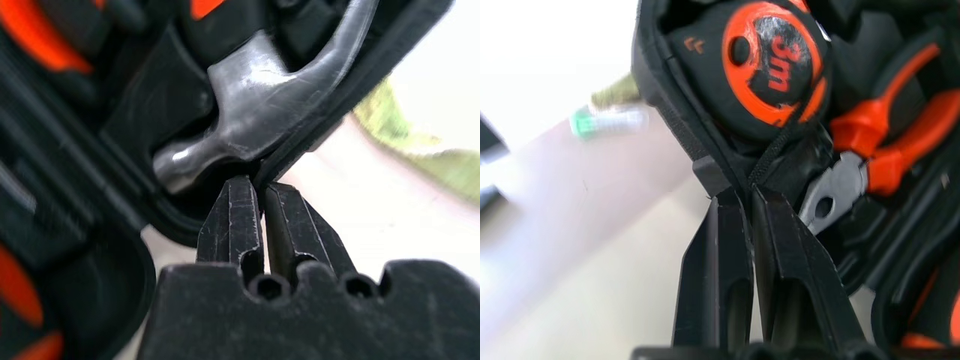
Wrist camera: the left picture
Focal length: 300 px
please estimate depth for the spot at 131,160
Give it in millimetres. 141 millimetres or so.
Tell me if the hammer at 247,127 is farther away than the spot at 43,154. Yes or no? no
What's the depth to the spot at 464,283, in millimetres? I'd say 61 millimetres.
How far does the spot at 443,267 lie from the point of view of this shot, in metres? About 0.065 metres.
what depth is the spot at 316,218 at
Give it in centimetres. About 8.0 centimetres from the camera.
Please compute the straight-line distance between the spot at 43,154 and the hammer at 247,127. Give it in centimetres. It's about 9.3 centimetres.
